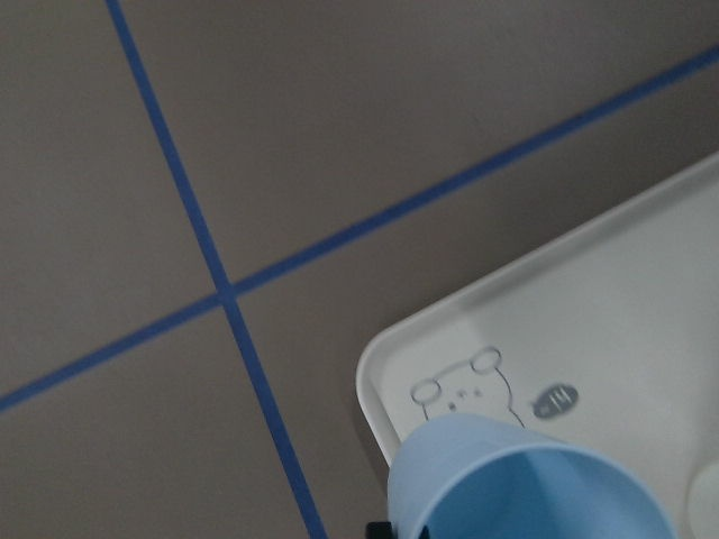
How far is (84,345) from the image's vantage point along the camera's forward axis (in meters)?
0.360

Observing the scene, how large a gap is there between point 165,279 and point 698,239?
34.6 centimetres

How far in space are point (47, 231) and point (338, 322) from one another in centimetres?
23.0

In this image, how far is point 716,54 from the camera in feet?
1.142

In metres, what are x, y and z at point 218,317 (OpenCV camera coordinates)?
(-0.095, 0.030, 0.351)

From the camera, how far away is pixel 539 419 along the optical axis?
0.307m

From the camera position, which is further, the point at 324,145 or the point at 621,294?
the point at 324,145

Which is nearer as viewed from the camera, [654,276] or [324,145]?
[654,276]

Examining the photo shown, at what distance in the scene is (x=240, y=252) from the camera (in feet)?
1.183

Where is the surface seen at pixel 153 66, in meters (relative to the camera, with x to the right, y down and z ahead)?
(-0.161, -0.161, 0.407)

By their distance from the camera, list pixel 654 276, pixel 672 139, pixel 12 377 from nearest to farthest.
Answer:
pixel 654 276, pixel 672 139, pixel 12 377

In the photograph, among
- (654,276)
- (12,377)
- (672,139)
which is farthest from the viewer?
(12,377)

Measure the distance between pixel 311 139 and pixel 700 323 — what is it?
275mm

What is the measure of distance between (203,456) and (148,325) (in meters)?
0.096

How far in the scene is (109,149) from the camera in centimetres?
39.4

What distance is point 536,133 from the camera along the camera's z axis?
352 millimetres

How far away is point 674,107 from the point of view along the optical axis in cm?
34.3

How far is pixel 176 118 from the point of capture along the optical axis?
393 millimetres

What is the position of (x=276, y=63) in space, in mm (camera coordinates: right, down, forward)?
(-62, -157, 392)

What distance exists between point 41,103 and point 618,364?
0.460m

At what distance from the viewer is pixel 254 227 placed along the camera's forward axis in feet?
1.193

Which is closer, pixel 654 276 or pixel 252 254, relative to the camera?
pixel 654 276

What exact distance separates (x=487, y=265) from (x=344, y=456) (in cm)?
14.9
